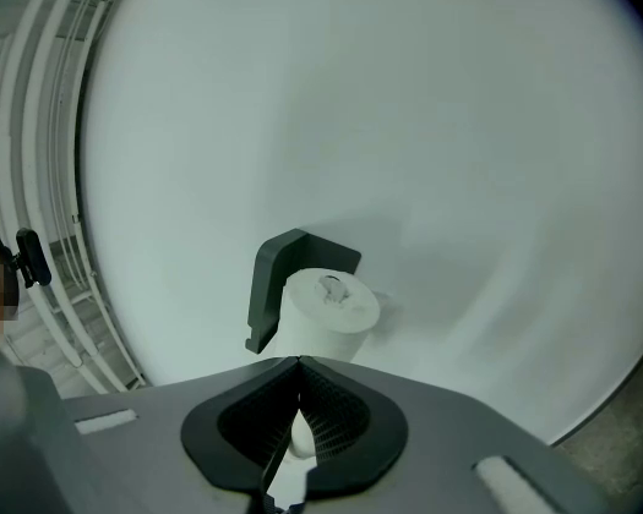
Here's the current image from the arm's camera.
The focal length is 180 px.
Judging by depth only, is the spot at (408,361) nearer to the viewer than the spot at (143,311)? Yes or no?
yes
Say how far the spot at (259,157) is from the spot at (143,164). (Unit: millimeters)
252 mm
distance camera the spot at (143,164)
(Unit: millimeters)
229 mm
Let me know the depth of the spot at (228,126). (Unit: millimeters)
194 mm
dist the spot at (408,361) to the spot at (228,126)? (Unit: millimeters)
433 mm
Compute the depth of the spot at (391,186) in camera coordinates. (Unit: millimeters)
190 mm
